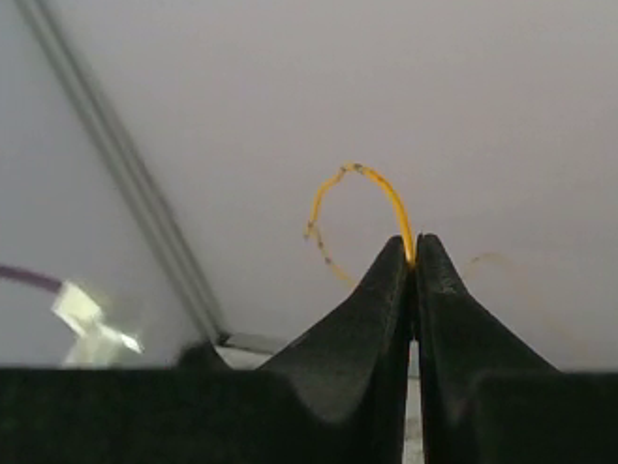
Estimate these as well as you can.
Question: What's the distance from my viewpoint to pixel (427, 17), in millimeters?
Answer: 656 mm.

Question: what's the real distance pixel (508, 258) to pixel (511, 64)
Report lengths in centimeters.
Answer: 24.0 cm.

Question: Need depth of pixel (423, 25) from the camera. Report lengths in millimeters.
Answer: 663 mm.

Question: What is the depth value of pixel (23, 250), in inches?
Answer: 37.4 in.

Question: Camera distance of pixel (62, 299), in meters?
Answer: 0.409 m.

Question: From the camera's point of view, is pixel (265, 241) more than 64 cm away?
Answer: Yes.

